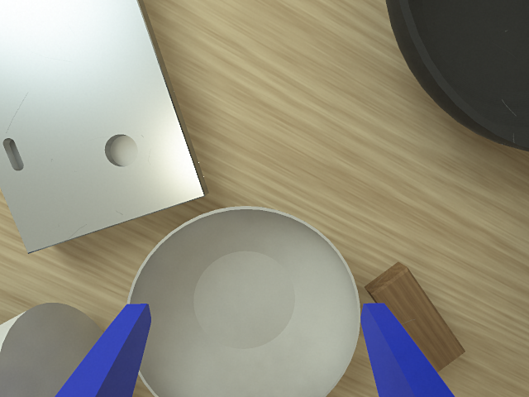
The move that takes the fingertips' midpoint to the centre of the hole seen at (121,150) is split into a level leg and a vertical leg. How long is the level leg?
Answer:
about 7.8 centimeters
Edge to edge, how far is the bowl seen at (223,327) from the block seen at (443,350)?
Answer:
about 1.5 centimeters
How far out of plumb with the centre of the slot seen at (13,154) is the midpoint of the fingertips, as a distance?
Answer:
about 11.2 centimeters
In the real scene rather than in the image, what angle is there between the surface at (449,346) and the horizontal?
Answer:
about 0 degrees
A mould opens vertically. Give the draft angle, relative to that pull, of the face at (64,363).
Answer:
about 0 degrees
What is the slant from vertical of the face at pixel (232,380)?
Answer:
about 58 degrees
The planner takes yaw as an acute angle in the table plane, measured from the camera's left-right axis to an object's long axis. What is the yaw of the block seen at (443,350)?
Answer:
about 54 degrees
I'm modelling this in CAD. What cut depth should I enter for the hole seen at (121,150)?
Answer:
about 0.6 centimeters
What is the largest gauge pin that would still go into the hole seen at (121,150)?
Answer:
about 1.4 centimeters
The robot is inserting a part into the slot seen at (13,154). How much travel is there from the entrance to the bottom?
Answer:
about 0.4 centimeters
